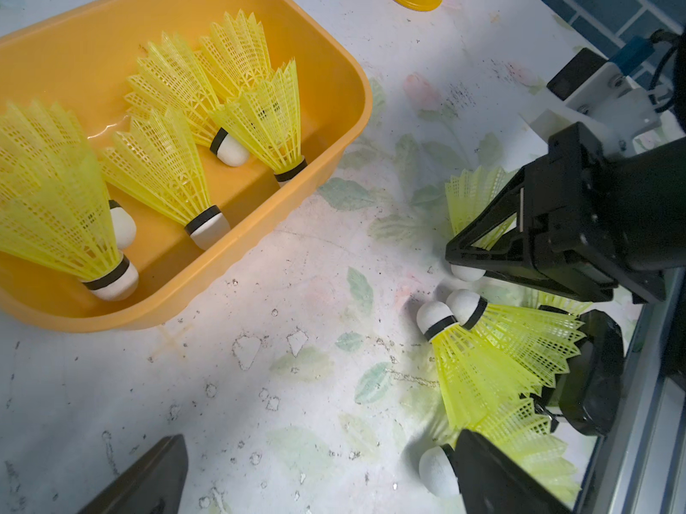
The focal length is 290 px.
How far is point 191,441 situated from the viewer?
6.34 inches

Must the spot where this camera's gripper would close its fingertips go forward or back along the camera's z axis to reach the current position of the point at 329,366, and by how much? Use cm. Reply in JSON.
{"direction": "forward", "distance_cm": 10.8}

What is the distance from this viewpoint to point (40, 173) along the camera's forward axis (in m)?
0.148

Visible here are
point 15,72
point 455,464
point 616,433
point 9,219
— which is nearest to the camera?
point 455,464

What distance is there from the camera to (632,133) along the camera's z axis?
18.9cm

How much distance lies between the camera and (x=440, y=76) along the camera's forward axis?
343mm

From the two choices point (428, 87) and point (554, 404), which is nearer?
point (554, 404)

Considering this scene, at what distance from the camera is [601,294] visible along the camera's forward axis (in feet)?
0.579

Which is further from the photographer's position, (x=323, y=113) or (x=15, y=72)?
(x=323, y=113)

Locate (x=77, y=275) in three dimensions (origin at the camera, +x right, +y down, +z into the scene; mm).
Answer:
(-145, 9, 145)

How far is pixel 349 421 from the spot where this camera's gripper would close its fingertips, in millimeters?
112

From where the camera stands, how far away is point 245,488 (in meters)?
0.161

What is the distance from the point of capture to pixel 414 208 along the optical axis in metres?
0.268

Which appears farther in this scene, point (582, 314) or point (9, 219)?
point (582, 314)

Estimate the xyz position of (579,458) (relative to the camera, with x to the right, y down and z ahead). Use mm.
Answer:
(185, 148, 233)

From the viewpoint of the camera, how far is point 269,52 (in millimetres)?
238

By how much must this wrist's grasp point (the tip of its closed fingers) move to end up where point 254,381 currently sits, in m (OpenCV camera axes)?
(-0.052, 0.021, 0.091)

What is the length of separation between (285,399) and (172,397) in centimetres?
7.0

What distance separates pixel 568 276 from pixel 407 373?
0.113 meters

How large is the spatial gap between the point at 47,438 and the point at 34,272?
88 mm

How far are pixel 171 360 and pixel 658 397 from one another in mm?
407

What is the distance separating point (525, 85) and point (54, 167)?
1.536ft

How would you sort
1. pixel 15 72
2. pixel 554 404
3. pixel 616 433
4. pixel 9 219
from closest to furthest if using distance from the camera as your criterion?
pixel 9 219 < pixel 15 72 < pixel 554 404 < pixel 616 433

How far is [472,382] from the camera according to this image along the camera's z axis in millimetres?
195

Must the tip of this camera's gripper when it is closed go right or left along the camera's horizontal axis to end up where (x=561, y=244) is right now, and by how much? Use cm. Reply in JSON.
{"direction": "right", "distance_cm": 11.1}

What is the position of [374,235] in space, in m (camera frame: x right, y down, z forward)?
(0.025, -0.016, 0.247)

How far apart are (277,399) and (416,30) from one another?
0.400 metres
